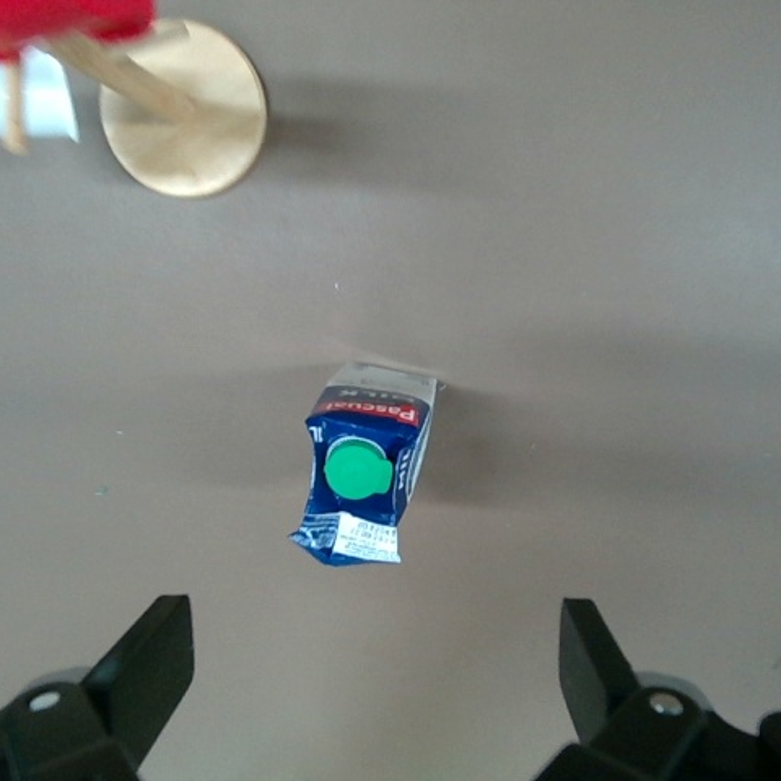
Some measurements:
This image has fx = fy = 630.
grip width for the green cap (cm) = 3.4
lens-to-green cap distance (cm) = 33.4
